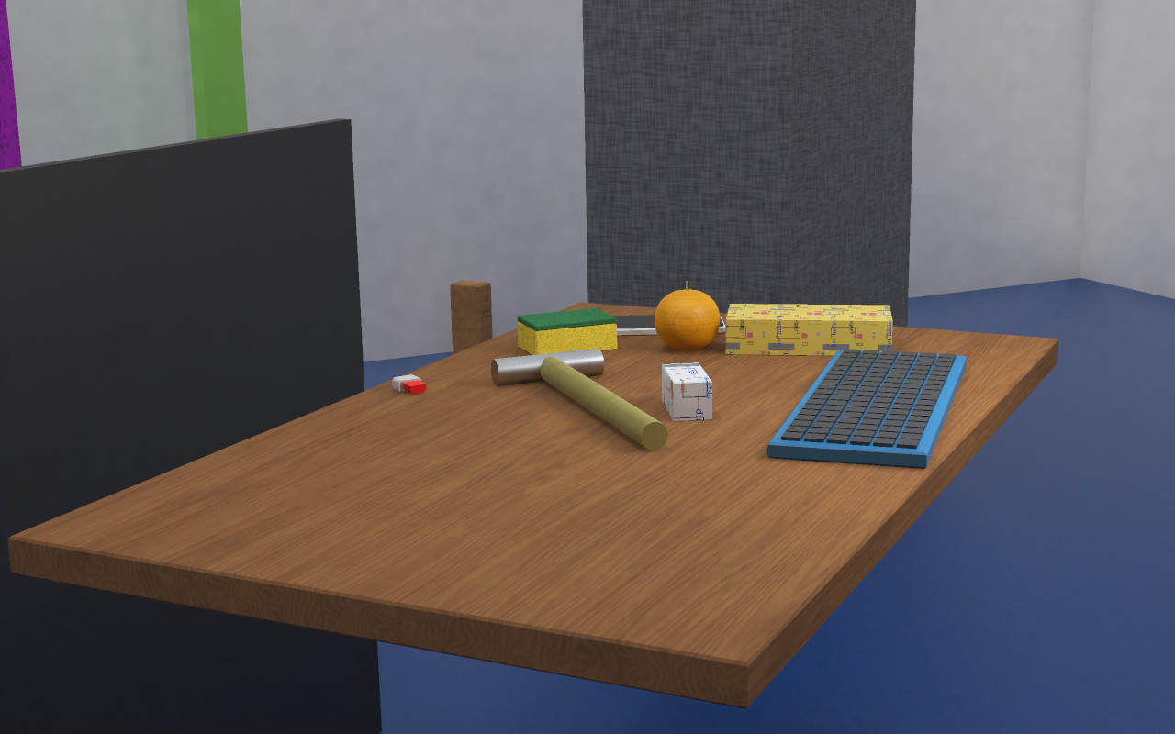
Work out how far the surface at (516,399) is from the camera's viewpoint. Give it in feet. 5
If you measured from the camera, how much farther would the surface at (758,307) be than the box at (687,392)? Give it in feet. 1
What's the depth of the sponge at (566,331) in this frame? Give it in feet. 6
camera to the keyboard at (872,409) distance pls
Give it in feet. 5
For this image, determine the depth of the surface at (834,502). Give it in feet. 4
